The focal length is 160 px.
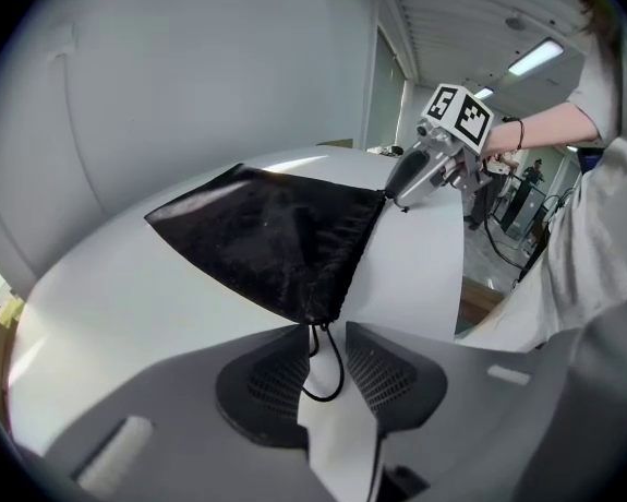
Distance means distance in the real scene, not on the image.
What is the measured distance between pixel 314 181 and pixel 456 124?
252mm

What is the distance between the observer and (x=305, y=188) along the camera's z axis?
28.4cm

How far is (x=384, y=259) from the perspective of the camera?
0.551 feet

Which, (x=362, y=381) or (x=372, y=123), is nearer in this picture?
(x=362, y=381)

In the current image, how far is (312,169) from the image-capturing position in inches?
14.89

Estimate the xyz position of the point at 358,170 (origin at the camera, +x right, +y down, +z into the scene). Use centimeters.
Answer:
(11.2, -20.4, 37.8)

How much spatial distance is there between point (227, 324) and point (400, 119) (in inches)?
191.90

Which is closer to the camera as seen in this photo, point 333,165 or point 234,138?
point 333,165

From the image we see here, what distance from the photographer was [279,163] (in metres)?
0.428

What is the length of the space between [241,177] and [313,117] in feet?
2.630

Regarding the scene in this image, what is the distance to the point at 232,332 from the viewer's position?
117 mm

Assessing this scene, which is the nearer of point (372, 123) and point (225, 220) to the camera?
point (225, 220)

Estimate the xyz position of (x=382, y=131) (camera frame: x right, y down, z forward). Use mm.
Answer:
(1115, -1982, 2183)

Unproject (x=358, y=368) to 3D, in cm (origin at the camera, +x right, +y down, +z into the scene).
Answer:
(2.9, 8.0, 9.6)

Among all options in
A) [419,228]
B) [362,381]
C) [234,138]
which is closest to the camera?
[362,381]

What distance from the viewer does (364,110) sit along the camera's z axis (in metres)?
1.241

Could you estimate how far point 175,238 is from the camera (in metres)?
0.190

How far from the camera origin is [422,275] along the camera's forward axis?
0.494 feet

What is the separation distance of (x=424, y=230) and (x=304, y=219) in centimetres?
17.1

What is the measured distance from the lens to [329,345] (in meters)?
0.111

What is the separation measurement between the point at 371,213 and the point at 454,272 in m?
0.134

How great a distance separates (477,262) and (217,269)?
2.044m

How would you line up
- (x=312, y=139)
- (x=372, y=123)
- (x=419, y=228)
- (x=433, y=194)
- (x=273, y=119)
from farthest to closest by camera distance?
(x=372, y=123), (x=312, y=139), (x=273, y=119), (x=433, y=194), (x=419, y=228)
